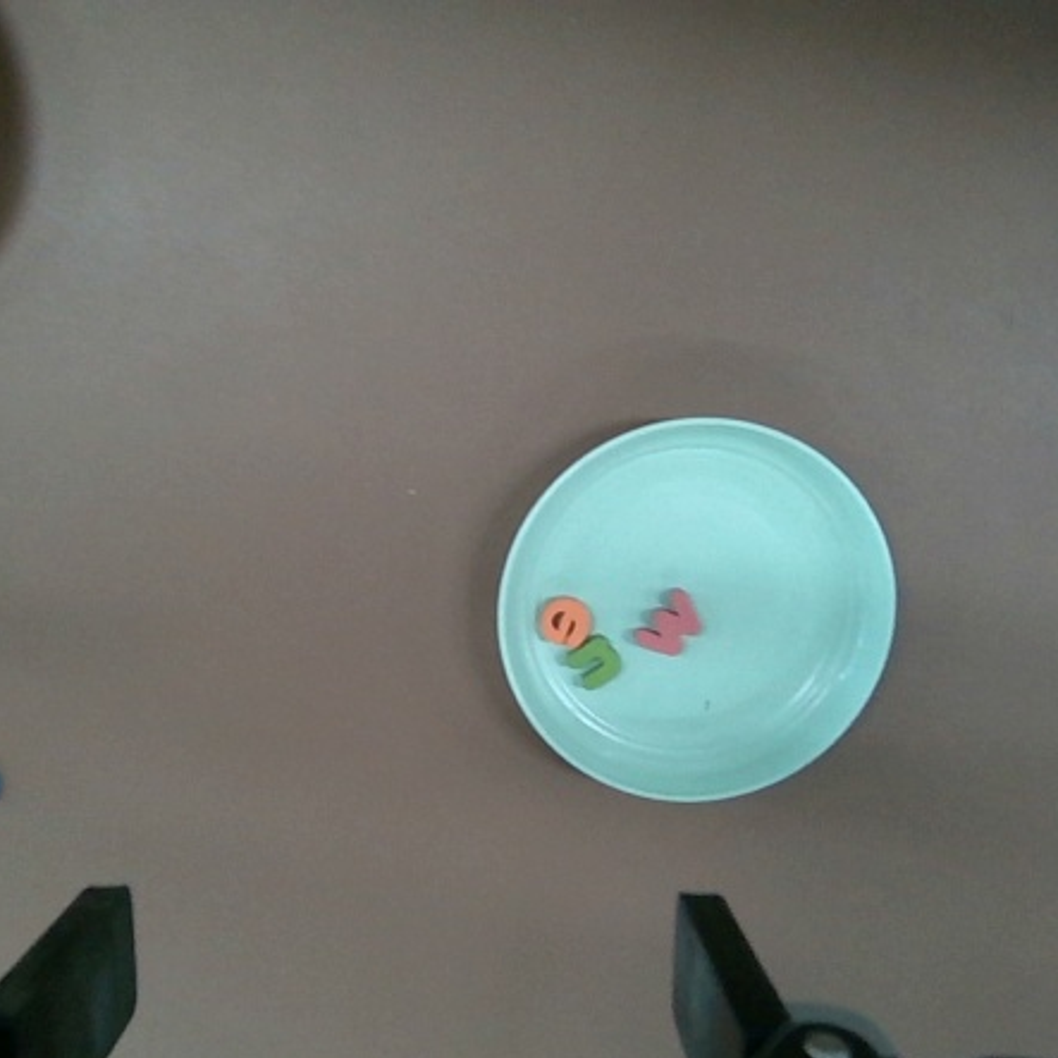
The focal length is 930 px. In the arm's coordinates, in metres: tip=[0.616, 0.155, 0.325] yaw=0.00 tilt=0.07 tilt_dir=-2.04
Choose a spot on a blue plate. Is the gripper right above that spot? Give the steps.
Blue plate: pixel (724, 512)
Spot straight below the gripper: (467, 578)
Gap right in the picture ≈ 0.132 m
Gap up in the picture ≈ 0.035 m
Picture right, in the arm's axes = (cos(yaw), sin(yaw)) = (cos(0.00), sin(0.00)) = (1.000, 0.000)
Picture up, in the arm's axes = (-sin(yaw), cos(yaw)) = (0.000, 1.000)
Move = gap right · picture right + gap up · picture up = 0.132 · (1.000, 0.000) + 0.035 · (0.000, 1.000) = (0.132, 0.035) m
Goal = tip + move = (0.616, 0.155) + (0.132, 0.035) = (0.748, 0.190) m
Distance to move = √(0.132² + 0.035²) = 0.137 m
Lined up (within 0.02 m)? 0.137 ≥ 0.02, so no
